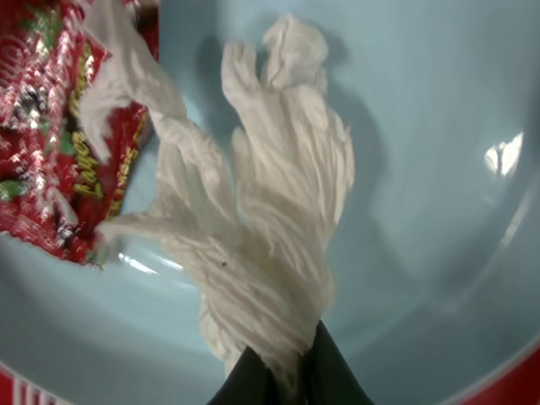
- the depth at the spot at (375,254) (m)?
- 0.101 meters
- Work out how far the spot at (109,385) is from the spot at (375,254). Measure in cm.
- 9.4 centimeters
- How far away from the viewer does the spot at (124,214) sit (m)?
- 0.102 meters
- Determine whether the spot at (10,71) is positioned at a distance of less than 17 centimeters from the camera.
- Yes
